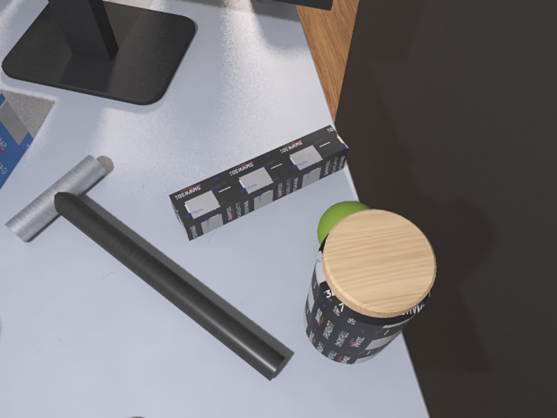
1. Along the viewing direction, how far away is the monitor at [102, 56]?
589 mm
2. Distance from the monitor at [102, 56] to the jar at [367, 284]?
477 mm
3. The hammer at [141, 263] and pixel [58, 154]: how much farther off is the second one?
93 mm
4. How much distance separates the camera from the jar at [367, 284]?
300 mm
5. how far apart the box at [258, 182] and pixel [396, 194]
858 mm
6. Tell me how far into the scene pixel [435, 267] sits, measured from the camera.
309 mm
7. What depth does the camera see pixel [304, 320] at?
424 mm
